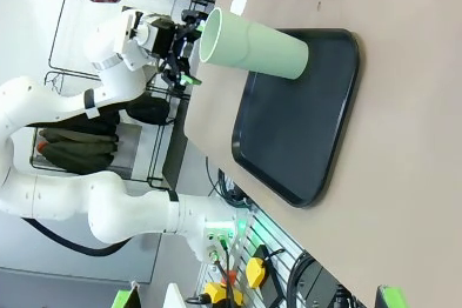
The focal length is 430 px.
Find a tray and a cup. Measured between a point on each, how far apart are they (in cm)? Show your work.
Tray: pixel (290, 119), depth ~ 68.0 cm
Cup: pixel (234, 41), depth ~ 58.9 cm
Gap across the image ~ 13.4 cm
Depth gap = 68.0 - 58.9 = 9.1 cm
Straight-line distance = sqrt(gap across the image**2 + depth gap**2) = sqrt(13.4**2 + 9.1**2) = 16.2 cm
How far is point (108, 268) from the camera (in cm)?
468.3
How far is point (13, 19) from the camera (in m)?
3.567
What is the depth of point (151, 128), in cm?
457.6
